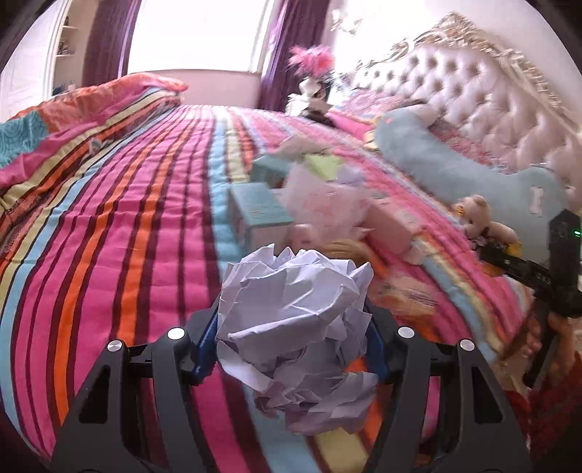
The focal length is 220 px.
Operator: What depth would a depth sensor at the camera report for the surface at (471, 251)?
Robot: 36.5 centimeters
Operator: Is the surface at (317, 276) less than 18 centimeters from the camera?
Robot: yes
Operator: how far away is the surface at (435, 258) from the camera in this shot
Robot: 31.2 centimeters
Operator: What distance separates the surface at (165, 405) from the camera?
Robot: 4.0 centimeters
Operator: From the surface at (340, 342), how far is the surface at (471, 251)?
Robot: 46.6 centimeters
